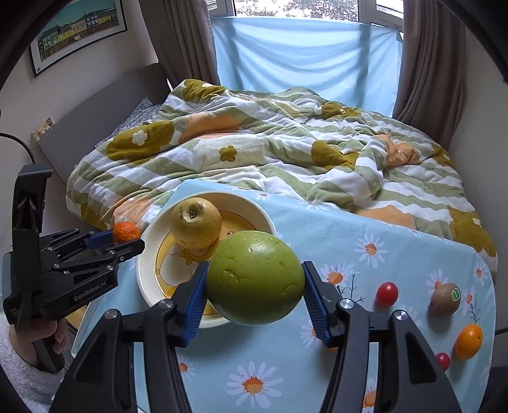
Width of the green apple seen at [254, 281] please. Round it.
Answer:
About 5 cm, judging by the image.
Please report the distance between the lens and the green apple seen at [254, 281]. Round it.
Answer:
Around 8 cm.
